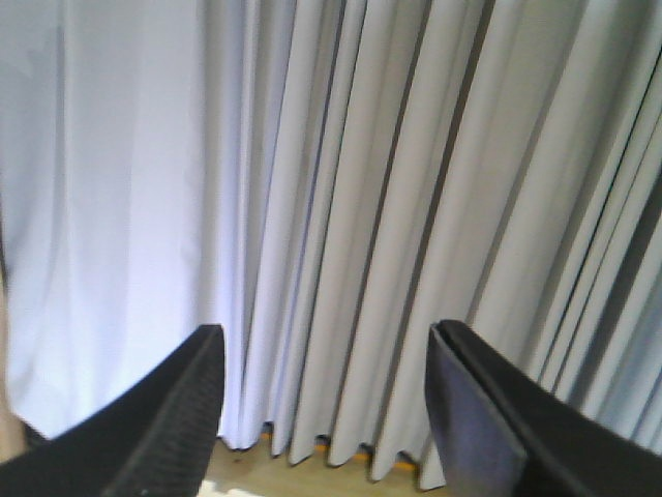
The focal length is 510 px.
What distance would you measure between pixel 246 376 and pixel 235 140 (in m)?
0.581

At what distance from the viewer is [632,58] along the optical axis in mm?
933

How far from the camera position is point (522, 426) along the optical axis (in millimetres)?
75

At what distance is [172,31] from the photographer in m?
0.914

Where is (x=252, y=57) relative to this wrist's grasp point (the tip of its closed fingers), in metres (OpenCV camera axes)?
(-0.148, -0.352, 0.822)

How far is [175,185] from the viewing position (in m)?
0.997

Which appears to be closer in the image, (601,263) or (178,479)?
(178,479)

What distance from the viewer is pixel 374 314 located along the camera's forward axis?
1159 millimetres

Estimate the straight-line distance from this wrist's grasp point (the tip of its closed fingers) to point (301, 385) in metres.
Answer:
1.191

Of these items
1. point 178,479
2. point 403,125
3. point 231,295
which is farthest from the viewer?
point 231,295

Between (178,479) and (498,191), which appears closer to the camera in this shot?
(178,479)

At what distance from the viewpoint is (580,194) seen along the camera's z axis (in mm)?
1034

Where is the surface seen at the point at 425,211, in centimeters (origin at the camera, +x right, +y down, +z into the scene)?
(19.6, -4.5, 109.0)

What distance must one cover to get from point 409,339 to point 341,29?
26.39 inches

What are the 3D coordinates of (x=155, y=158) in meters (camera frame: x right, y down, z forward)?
(-0.343, -0.143, 0.991)

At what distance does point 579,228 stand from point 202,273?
769mm

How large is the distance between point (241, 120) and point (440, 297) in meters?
0.562

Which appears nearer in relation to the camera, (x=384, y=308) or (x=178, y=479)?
(x=178, y=479)

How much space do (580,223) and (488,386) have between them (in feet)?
3.407

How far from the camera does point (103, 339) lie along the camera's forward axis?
1086 millimetres

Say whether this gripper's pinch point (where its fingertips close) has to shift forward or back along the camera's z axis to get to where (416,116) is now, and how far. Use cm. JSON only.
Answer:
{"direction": "forward", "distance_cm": 85.7}

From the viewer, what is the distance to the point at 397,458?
1.420 metres

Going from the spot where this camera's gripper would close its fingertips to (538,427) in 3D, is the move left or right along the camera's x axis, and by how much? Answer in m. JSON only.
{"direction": "right", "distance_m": 0.029}

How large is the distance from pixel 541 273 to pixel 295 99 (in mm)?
630

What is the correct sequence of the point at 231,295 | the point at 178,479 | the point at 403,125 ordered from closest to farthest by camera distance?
the point at 178,479 → the point at 403,125 → the point at 231,295

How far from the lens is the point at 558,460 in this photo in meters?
0.065

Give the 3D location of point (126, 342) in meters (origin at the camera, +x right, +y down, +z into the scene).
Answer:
(-0.443, 0.234, 1.103)
